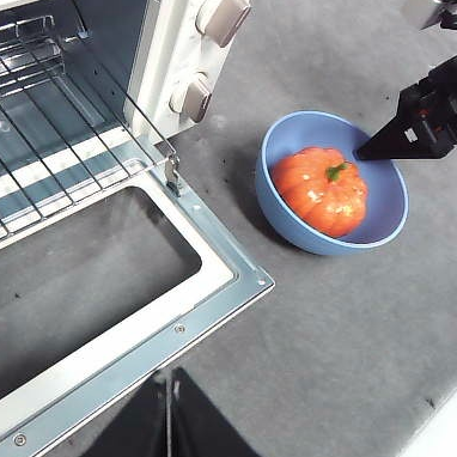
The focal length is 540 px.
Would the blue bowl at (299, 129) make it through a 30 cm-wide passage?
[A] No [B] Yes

B

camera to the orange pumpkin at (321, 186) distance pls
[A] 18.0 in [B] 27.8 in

A

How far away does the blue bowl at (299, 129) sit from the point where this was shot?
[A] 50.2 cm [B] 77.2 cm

A

